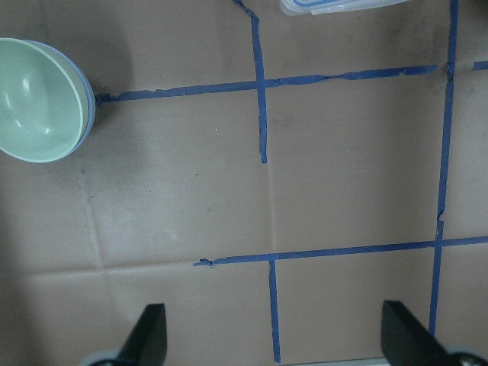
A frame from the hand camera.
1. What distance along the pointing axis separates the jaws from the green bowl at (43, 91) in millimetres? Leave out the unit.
287
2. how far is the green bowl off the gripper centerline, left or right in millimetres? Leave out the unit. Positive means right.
-262
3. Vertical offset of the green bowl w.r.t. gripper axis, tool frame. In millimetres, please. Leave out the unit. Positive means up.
+144
